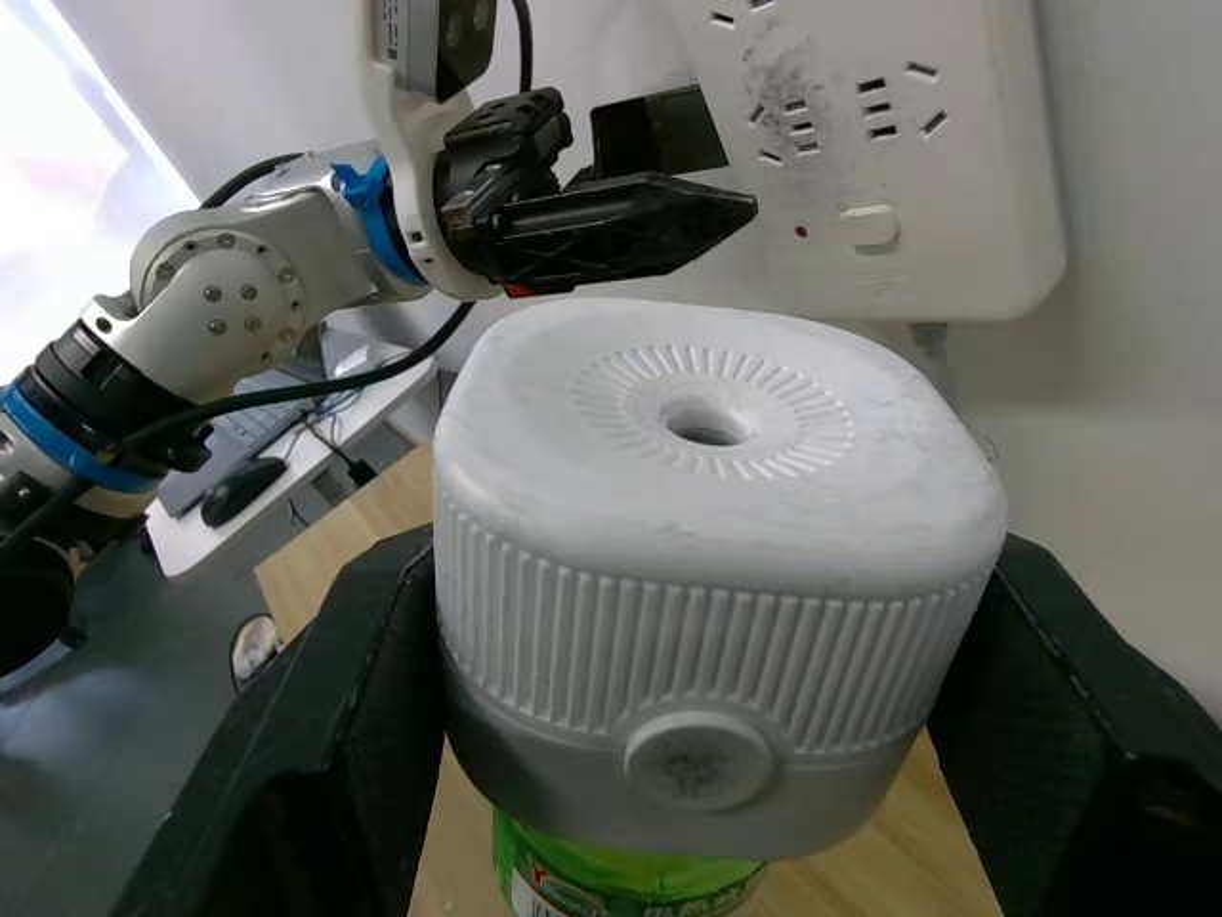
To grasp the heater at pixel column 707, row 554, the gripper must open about 2.0 inches.
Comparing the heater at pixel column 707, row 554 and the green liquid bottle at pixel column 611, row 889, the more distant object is the green liquid bottle.
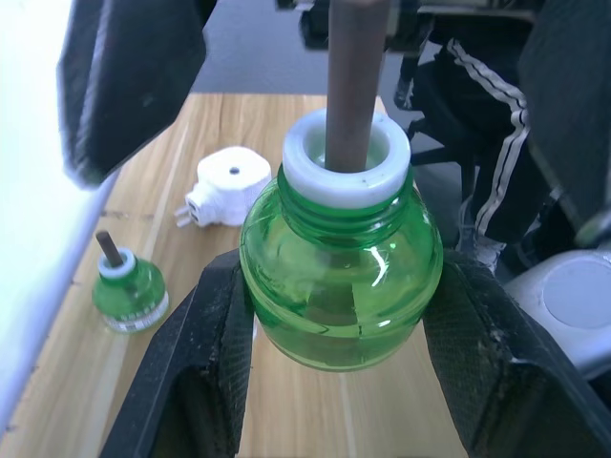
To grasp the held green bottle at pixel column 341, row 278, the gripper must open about 1.5 inches.
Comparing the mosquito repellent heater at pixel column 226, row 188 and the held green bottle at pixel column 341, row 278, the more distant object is the mosquito repellent heater.
